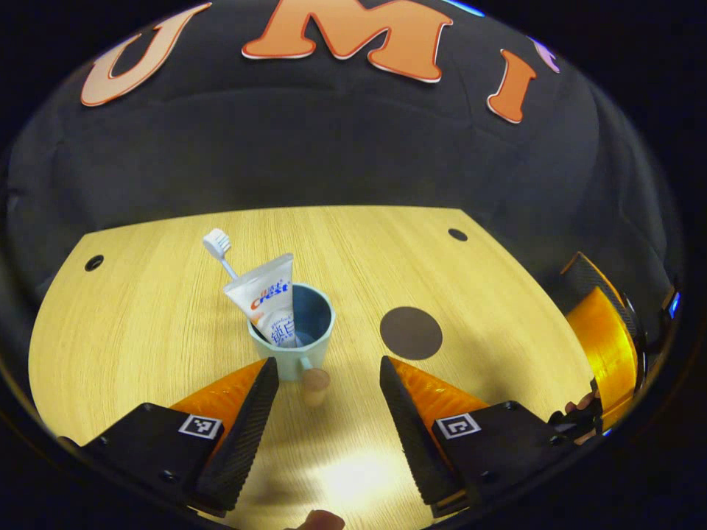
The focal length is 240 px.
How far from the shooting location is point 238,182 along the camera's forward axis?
1.428 ft

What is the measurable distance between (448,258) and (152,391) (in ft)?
2.09

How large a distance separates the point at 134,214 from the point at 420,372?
66.0cm

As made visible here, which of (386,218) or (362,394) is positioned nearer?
(362,394)

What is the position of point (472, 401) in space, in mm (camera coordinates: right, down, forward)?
(60, 73, 84)

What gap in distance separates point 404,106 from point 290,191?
0.34 m

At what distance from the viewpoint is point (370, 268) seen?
17.73 inches

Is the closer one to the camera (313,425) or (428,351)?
(313,425)

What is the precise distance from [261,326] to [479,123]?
681 millimetres

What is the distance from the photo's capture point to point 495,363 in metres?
0.32

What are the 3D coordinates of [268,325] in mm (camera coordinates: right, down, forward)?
(-65, 54, 168)

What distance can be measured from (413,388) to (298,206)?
20.82 inches

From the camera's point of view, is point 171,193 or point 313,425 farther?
point 171,193

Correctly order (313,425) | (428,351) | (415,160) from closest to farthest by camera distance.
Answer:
(313,425), (428,351), (415,160)

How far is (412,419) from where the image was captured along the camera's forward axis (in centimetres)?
7.9

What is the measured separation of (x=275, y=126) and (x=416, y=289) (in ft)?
1.45

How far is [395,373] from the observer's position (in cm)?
12.2

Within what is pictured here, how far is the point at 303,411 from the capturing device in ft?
0.74

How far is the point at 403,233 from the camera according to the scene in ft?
1.87

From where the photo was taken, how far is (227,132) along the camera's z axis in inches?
13.00

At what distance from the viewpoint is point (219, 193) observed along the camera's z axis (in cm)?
43.8

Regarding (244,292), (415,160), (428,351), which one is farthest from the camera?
(415,160)

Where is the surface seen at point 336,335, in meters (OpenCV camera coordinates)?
(-0.023, 0.114, 0.322)
